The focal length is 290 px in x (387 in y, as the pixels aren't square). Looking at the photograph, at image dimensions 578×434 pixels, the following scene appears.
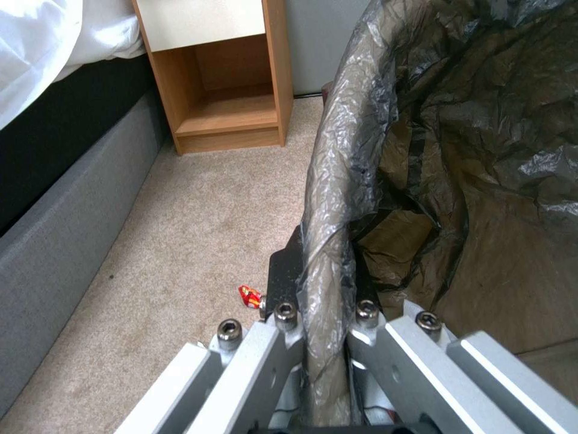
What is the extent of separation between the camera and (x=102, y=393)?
0.511m

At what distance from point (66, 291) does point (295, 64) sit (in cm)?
92.6

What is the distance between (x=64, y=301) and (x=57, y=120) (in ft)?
0.943

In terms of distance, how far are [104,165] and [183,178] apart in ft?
0.749

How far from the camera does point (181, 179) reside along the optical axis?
0.916m

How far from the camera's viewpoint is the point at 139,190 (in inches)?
35.64

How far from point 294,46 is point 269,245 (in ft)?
2.286

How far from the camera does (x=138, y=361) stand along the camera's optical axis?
21.21 inches

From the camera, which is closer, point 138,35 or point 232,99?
point 138,35

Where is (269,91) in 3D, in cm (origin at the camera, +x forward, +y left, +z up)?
(109.6, 7.1, 35.8)

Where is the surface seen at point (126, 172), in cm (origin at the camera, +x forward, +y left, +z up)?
(82.9, 45.9, 10.1)

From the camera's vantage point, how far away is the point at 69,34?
1.802 feet

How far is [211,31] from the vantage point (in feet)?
2.652

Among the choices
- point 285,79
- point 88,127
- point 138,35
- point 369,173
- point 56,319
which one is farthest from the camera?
point 285,79

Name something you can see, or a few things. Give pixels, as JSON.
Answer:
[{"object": "trash bin", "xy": [342, 199]}]

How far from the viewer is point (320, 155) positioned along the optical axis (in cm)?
11.5

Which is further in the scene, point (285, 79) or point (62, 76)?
point (285, 79)

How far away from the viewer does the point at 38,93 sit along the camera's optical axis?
1.713 ft
